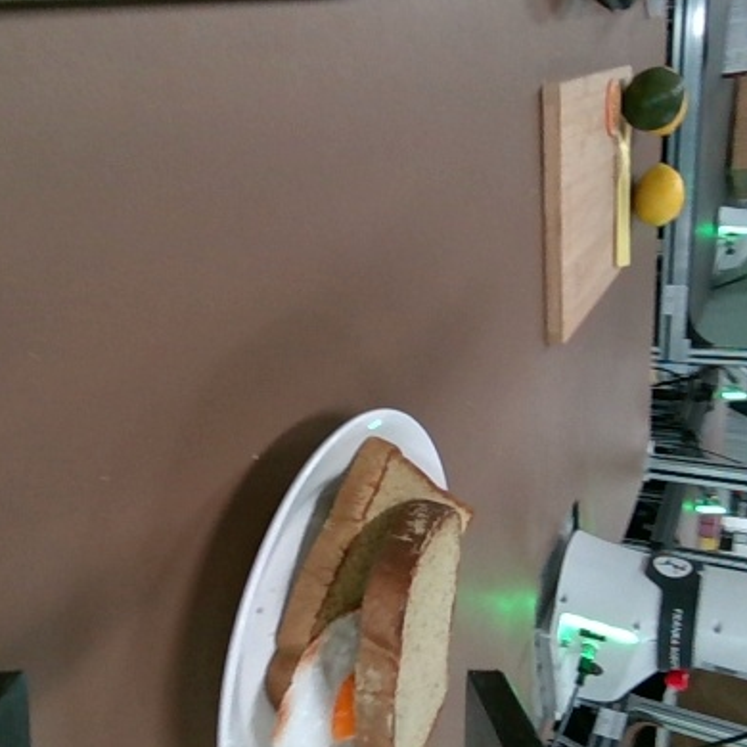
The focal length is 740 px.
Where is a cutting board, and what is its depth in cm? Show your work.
Pixel: (581, 150)
Edges: (587, 75), (587, 315)
Span in the image = 315 − 75 = 240 px
Real span ≈ 23.8 cm
Distance = focal length × real span ÷ span in the image = 740 × 23.8 ÷ 240 = 73.4 cm
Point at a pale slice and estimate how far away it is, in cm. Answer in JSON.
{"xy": [410, 594], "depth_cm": 30.7}
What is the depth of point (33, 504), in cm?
22.7
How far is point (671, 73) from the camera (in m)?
0.807
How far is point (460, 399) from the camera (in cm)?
53.5
